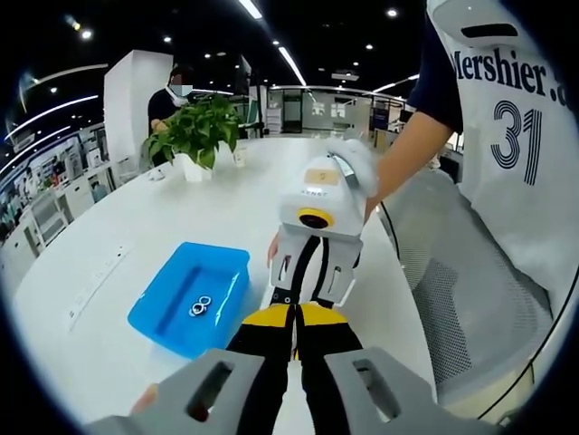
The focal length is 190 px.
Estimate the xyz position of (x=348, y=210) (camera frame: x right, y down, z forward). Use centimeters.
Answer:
(4.3, -0.6, 14.0)

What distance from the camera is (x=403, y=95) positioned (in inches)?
176.89

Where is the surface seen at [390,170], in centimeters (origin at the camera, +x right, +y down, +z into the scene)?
(12.9, -6.3, 21.9)

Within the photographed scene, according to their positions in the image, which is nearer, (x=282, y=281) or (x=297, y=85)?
(x=282, y=281)

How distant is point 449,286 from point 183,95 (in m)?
1.752

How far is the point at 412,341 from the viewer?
17.6 centimetres

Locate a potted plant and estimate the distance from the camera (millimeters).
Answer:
[194, 132], 524 millimeters

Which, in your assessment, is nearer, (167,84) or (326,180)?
(326,180)

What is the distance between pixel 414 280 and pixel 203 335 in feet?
1.158

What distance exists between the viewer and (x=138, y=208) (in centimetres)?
49.3

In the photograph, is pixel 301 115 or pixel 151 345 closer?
pixel 151 345

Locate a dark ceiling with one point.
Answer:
(199,35)

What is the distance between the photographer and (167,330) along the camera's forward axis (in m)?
0.186

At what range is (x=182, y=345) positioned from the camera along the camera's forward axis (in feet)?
0.566

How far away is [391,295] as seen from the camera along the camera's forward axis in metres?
0.247

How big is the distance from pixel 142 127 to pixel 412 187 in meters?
3.284

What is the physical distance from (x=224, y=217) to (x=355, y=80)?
20.214 feet

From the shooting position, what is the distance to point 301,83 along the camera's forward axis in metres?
4.977

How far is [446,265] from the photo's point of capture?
24.1 centimetres
